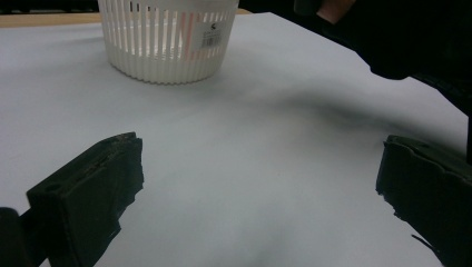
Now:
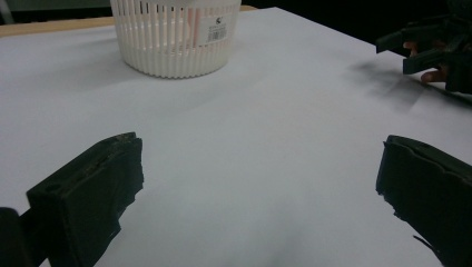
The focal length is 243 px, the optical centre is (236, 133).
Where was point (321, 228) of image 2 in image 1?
[316, 255]
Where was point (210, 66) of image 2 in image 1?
[203, 72]
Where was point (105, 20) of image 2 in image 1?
[91, 16]
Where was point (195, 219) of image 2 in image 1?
[182, 245]
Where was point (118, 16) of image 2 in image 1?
[106, 13]
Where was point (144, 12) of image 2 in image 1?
[134, 12]
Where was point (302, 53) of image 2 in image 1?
[296, 62]
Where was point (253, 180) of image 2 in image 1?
[245, 200]
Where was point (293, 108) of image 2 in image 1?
[287, 120]
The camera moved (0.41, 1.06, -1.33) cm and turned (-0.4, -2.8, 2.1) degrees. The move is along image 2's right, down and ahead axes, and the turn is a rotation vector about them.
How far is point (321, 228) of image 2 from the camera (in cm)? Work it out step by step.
Same point in image 1: (316, 255)
Lens distortion: small
With the camera's turn undone = (316, 255) rotated by (0.4, 2.8, -2.1) degrees = (334, 252)
Disparity in y = 252 - 228 = 24 px
Pixels from centre = 252 - 133 = 119 px
Depth = (focal length * move down - pixels from centre * move ahead) / disparity = (243 * 1.06 - 119 * (-1.33)) / 24 = (257.58 - (-158.27)) / 24 = 415.85 / 24 = 17.3 cm
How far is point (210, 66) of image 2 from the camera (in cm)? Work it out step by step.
Same point in image 1: (203, 72)
Lens distortion: small
With the camera's turn undone = (203, 72) rotated by (0.4, 2.8, -2.1) degrees = (213, 72)
Disparity in y = 72 - 66 = 6 px, too small to triangulate
Depth ≈ 30.9 cm
